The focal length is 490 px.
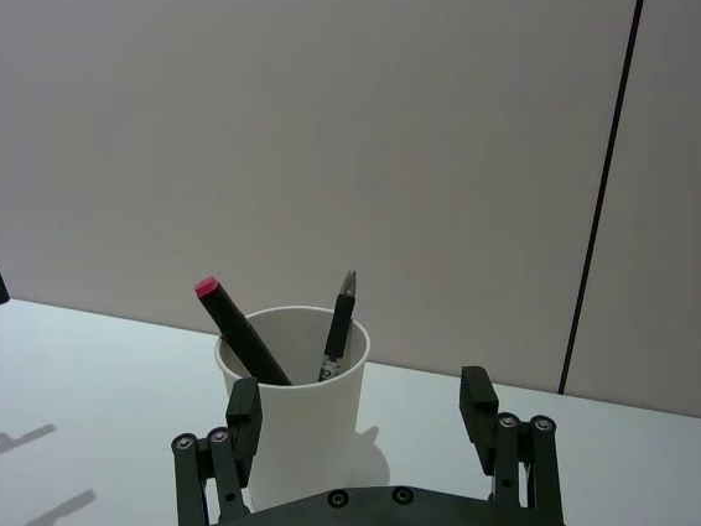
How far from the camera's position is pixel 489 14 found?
0.34m

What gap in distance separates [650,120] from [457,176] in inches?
5.48

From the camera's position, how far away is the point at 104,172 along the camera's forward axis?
1.546 ft

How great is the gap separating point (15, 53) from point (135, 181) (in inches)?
6.28

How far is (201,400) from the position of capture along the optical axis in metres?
0.41

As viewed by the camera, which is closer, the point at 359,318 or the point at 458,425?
the point at 458,425

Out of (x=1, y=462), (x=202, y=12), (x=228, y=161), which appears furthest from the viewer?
(x=228, y=161)

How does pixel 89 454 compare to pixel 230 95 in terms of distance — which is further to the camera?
pixel 230 95

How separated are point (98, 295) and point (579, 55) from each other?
20.12 inches

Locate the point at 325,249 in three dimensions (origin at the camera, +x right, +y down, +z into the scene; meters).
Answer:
(-0.023, -0.013, 0.444)

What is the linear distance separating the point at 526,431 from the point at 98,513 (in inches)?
11.60

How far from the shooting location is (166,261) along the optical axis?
49.3cm

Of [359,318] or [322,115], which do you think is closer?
[322,115]

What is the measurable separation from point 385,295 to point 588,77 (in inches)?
9.29

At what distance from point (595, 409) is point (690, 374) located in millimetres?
80

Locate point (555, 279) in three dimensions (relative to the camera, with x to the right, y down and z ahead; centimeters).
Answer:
(16.8, 1.3, 40.1)

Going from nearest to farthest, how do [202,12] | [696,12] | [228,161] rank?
[696,12] < [202,12] < [228,161]

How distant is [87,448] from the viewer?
0.36 meters

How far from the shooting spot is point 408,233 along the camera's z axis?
0.42 metres

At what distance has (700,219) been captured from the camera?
0.36 metres

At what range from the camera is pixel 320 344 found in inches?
12.74

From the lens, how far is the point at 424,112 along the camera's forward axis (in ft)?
1.24

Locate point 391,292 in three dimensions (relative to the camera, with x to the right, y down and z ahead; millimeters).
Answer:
(38, 27, 443)
